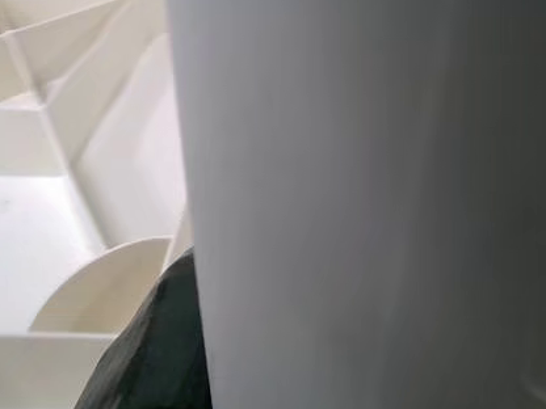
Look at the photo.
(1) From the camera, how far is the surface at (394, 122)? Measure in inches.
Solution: The camera is 1.7 in from the surface at (394, 122).
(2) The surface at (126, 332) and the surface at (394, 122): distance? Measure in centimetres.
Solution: Straight line: 4.6 cm.
